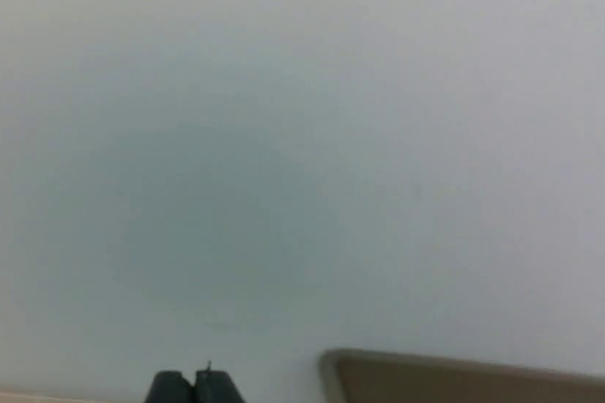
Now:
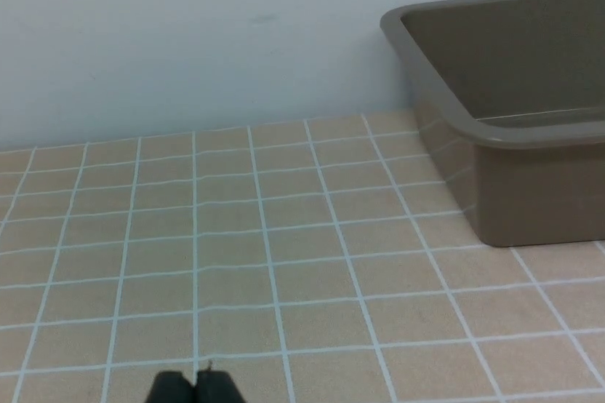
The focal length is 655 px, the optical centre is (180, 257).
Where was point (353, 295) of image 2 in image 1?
out of view
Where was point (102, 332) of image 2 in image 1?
out of view
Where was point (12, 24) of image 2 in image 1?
out of view
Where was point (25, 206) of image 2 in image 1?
out of view
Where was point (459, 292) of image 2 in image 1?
out of view
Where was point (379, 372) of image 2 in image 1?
out of view
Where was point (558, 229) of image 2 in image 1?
out of view
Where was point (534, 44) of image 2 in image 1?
out of view
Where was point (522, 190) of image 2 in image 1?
out of view
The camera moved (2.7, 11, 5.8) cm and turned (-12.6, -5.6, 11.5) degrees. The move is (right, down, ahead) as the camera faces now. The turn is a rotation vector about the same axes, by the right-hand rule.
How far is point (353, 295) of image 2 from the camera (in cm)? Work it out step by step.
Match in image 1: out of view, so can't triangulate
Depth ≈ 37.7 cm
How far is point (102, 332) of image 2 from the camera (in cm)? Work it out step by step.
Match in image 1: out of view, so can't triangulate
Depth ≈ 37.7 cm
